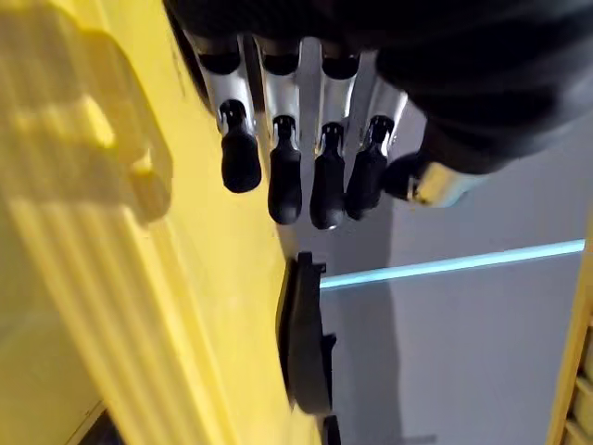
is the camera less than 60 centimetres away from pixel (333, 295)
no

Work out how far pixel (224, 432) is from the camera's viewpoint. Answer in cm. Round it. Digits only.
12

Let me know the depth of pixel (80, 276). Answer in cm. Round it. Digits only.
8

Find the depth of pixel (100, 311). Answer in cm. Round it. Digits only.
9

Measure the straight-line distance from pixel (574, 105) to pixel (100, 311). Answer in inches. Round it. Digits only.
5

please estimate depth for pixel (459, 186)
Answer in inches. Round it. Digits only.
4

